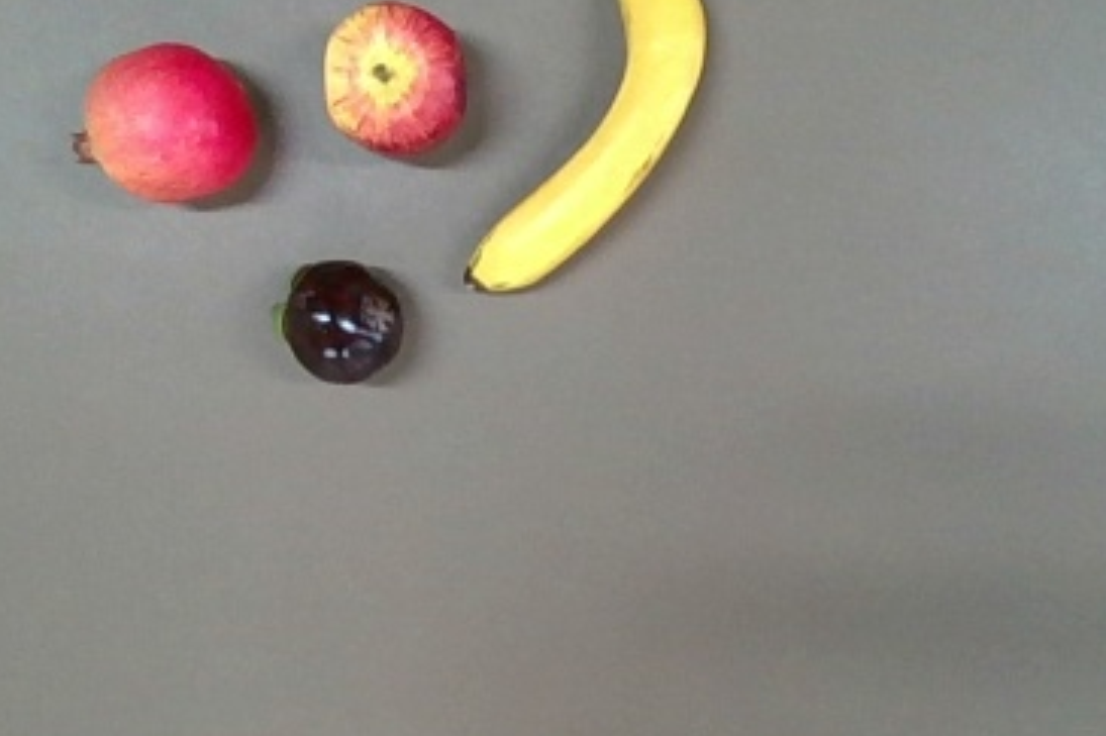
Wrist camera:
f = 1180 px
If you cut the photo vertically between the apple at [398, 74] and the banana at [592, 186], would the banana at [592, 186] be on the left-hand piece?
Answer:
No
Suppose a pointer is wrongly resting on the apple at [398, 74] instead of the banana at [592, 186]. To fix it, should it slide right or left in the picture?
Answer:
Right
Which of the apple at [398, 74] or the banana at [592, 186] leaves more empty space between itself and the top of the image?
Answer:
The banana
